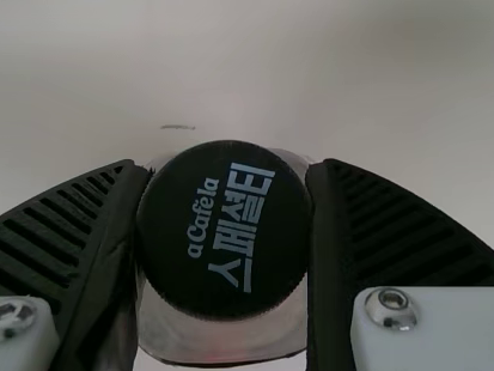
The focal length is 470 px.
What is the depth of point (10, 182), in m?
0.294
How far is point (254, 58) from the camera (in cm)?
34.4
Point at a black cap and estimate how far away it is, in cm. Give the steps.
Location: (225, 213)
Endpoints: (224, 141), (224, 318)
Apparent size = 318 − 141 = 177 px
Physical size ≈ 3.8 cm
Depth = focal length × physical size ÷ apparent size = 470 × 3.8 ÷ 177 = 10.1 cm
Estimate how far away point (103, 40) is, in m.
0.329
